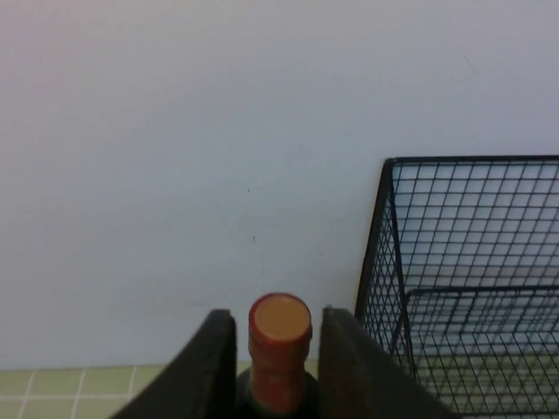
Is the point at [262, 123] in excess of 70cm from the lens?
no

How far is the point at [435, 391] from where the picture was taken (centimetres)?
Looks like 50.1cm.

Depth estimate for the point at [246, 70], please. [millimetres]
That's 329mm.

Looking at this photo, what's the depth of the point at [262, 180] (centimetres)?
I'd estimate 38.3cm.

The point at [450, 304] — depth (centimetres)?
It's roughly 49.6cm from the lens.

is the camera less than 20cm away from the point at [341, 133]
no

